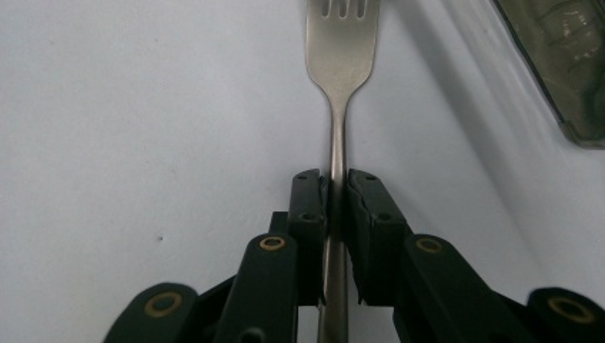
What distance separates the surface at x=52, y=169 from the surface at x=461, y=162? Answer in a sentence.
That's roughly 137 millimetres.
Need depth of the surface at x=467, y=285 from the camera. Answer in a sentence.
I'd estimate 56 millimetres.
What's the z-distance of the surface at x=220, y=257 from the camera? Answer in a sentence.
That's 104 millimetres.
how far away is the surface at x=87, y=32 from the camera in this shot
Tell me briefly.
99 millimetres or so.
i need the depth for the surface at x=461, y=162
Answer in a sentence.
Its depth is about 104 millimetres.
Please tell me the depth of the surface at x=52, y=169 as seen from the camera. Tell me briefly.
Approximately 102 millimetres.
